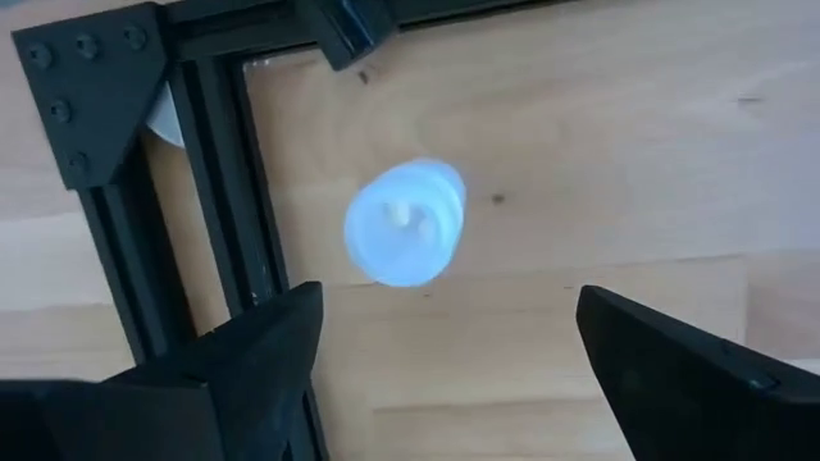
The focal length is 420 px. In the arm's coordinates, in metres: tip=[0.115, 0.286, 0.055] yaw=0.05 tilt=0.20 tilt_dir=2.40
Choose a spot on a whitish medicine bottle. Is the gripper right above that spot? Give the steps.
Whitish medicine bottle: at (404, 240)
Going straight down, the gripper lands at: (461, 246)
Error right in the image ≈ -0.014 m
Error up in the image ≈ 0.016 m
Image right, in the arm's axes = (cos(yaw), sin(yaw)) = (cos(0.05), sin(0.05)) = (0.999, 0.050)
Image up, in the arm's axes = (-sin(yaw), cos(yaw)) = (-0.050, 0.999)
Move = error right · image right + error up · image up = -0.014 · (0.999, 0.050) + 0.016 · (-0.050, 0.999) = (-0.015, 0.015) m
Target = tip + move = (0.115, 0.286) + (-0.015, 0.015) = (0.100, 0.301) m
Length of the move = √((-0.015)² + 0.015²) = 0.021 m
Lined up (within 0.02 m)? 0.021 ≥ 0.02, so no
